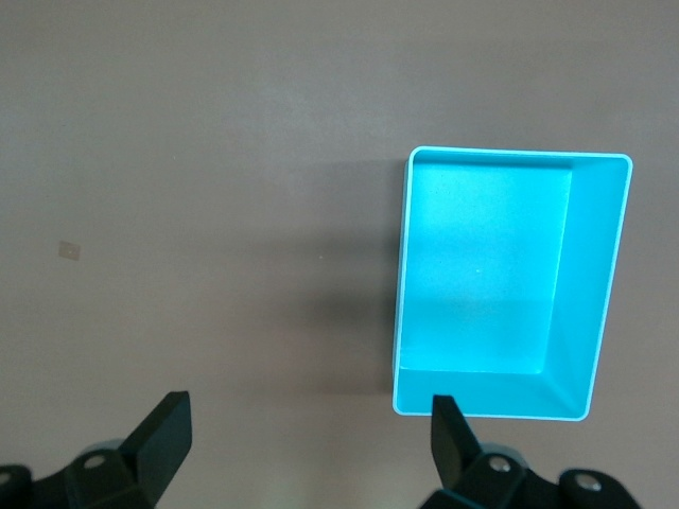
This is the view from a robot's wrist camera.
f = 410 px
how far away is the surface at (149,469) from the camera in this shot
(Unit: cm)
~11.8 cm
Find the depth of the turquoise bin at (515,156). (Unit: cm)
~45.7 cm
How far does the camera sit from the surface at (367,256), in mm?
~564 mm
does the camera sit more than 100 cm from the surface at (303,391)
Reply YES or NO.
NO
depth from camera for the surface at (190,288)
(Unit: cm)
~57.7 cm
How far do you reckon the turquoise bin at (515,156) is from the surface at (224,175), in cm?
~36.1 cm
